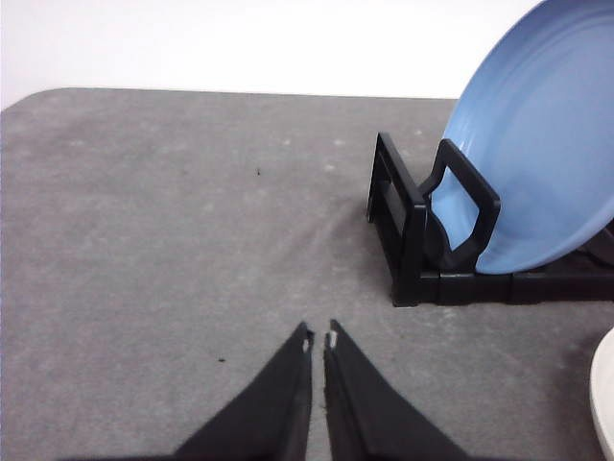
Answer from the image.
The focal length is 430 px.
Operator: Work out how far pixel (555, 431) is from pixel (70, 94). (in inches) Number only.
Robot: 28.9
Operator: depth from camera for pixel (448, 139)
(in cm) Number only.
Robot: 35.4
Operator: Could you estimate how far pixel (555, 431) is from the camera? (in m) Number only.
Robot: 0.226
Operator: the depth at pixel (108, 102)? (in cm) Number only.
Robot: 64.0
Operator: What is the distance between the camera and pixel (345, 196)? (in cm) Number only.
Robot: 43.1
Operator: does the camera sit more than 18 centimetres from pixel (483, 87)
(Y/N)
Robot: Y.
